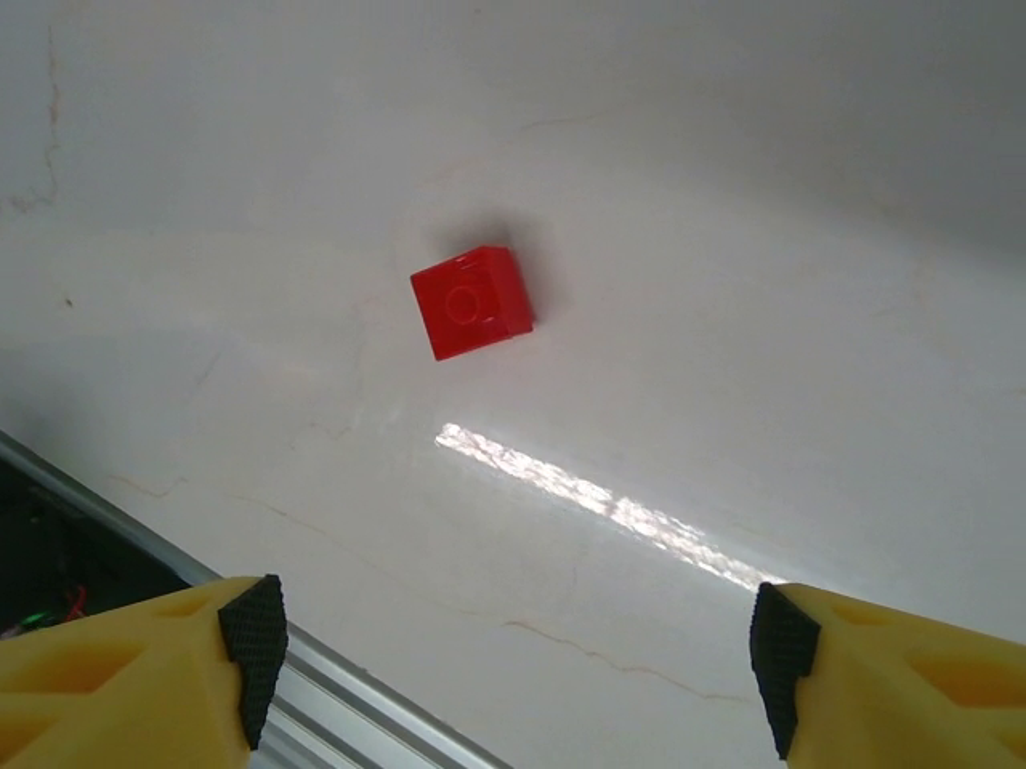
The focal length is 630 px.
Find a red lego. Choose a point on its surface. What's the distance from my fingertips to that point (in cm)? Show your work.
Where the fingertips would meet: at (519, 609), depth ≈ 9.4 cm
Red lego: at (472, 297), depth ≈ 21.5 cm
Ahead = object depth − fingertip depth = 21.5 − 9.4 = 12.1 cm
Right of the fingertips ≈ -1.4 cm
Down from the fingertips ≈ -6.3 cm
Total distance = √(ahead² + right² + down²) = √(12.1² + (-1.4)² + (-6.3)²) = 13.7 cm
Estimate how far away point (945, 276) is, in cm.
17.8
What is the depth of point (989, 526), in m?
0.184
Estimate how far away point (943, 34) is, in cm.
16.8
